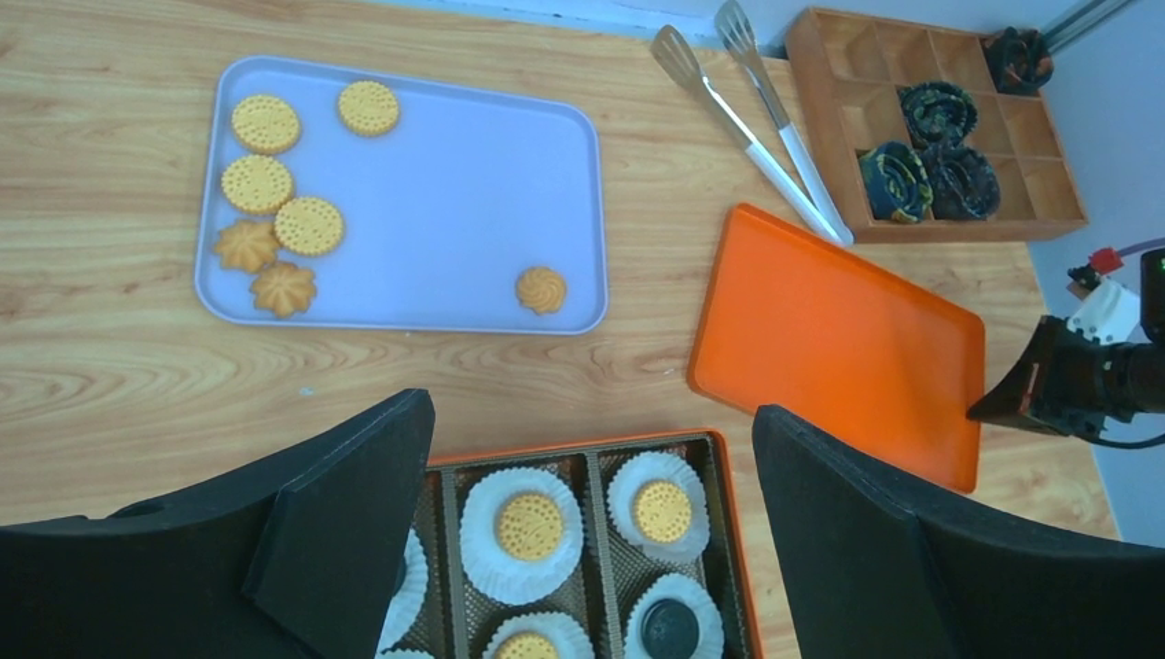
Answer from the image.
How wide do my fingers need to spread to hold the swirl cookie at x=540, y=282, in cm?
That'd be about 4.0 cm.

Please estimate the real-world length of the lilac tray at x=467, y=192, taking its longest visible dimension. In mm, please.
That's around 312 mm.

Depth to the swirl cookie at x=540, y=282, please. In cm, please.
49.6 cm or so.

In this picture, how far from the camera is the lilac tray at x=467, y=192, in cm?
It's roughly 50.3 cm from the lens.

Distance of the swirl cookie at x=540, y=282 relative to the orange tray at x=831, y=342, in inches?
roughly 11.9 in

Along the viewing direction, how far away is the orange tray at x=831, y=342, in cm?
The orange tray at x=831, y=342 sits about 59.0 cm away.

